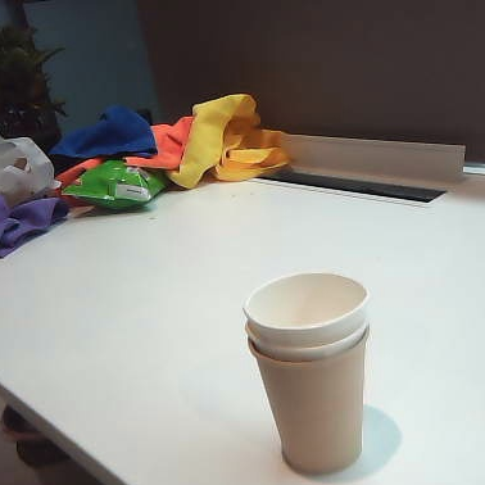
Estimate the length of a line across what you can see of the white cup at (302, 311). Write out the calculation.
Real span ≈ 7.2 cm
Edges: (244, 311), (366, 311)
Apparent span = 366 − 244 = 122 px
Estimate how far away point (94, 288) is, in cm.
69.6
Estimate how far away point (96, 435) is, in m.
0.45
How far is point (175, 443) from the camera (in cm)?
42.5
